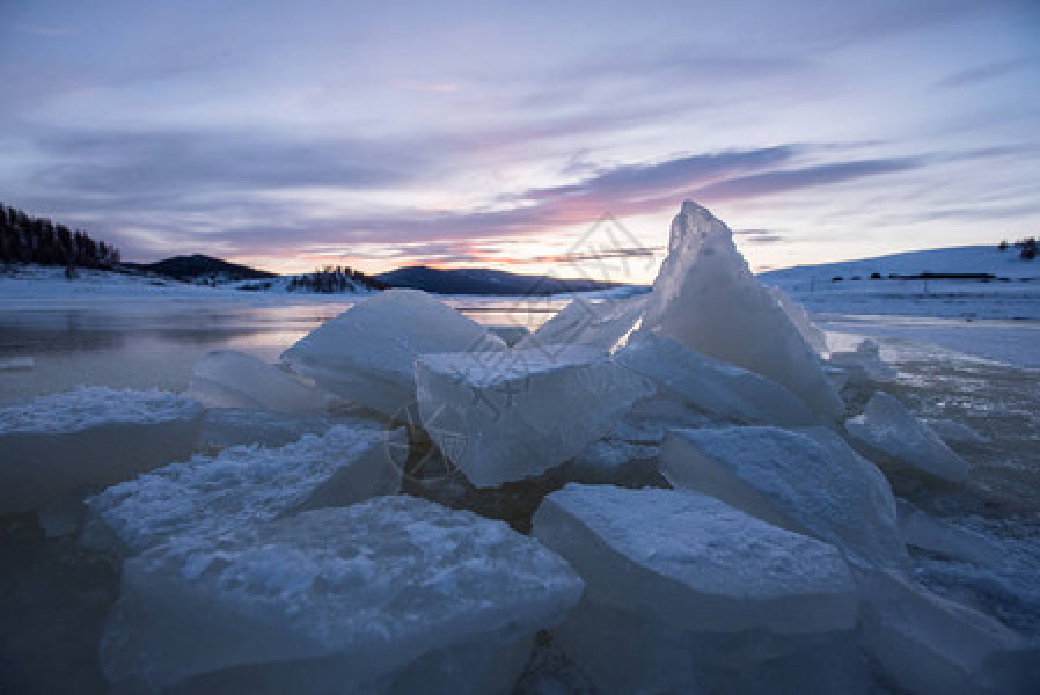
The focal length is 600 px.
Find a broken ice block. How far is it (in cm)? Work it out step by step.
Position in the image: (696, 561)
Opposite edges: (536, 517), (855, 603)
Size in pixels = √((855 - 536)² + (603 - 517)²) = 330 px
Physical size ≈ 50.0 cm
Depth = focal length × physical size / size in pixels = 600 × 50.0 / 330 = 90.9 cm
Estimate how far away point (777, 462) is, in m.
1.25
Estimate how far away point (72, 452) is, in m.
1.27
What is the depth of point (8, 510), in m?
1.23
